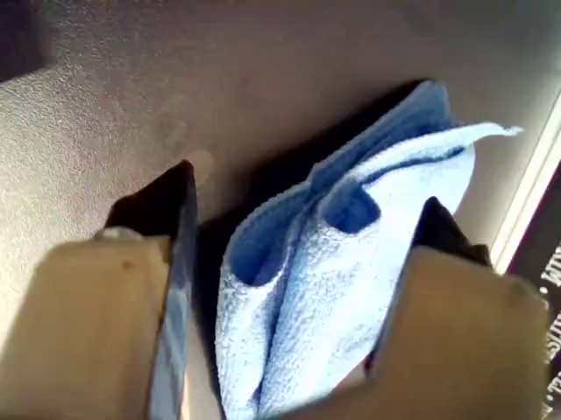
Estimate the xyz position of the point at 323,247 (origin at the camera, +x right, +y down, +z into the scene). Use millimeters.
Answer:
(19, 9, 139)

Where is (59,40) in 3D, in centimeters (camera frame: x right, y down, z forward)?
(-3.7, -3.3, 8.5)

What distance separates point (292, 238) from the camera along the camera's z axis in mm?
147

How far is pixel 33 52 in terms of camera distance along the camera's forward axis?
0.083 m

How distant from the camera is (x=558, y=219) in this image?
60.2cm

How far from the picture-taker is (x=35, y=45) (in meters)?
0.083

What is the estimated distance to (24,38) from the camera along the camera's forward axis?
0.267 feet

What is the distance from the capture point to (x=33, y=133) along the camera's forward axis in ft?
0.298

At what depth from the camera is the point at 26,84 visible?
85 millimetres

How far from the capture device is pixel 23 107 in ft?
0.286

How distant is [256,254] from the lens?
0.488ft
